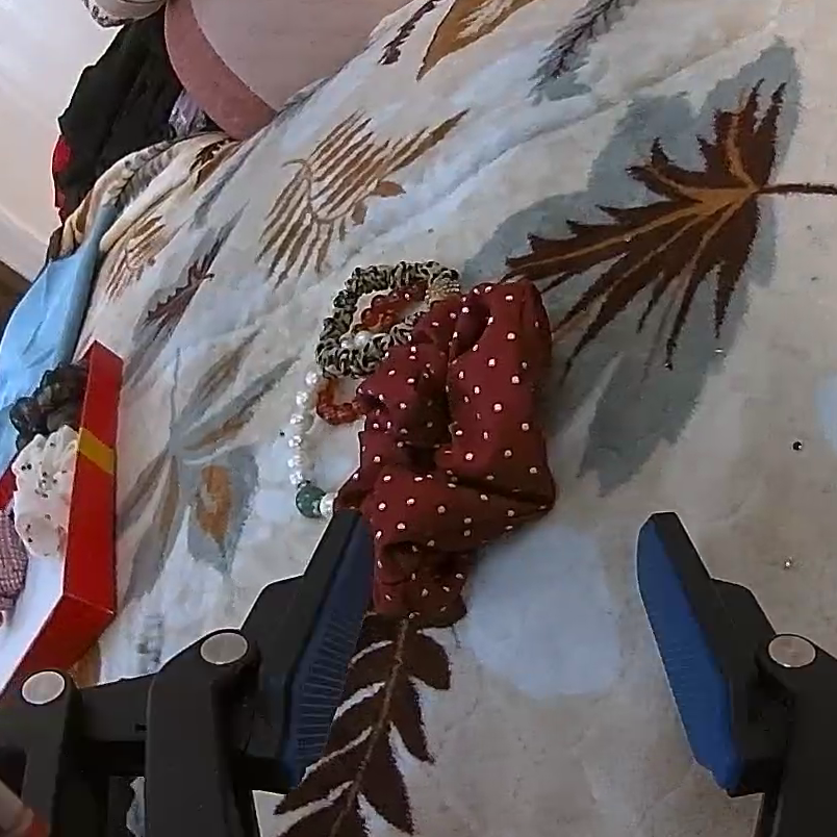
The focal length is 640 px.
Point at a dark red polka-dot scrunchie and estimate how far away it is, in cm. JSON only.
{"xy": [453, 460], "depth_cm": 15.3}
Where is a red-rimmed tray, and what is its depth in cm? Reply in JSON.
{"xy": [66, 602], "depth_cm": 24.7}
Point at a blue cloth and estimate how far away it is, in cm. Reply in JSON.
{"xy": [43, 329], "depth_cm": 67.7}
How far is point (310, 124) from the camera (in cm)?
45.9
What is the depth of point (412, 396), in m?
0.165
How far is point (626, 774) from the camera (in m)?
0.112
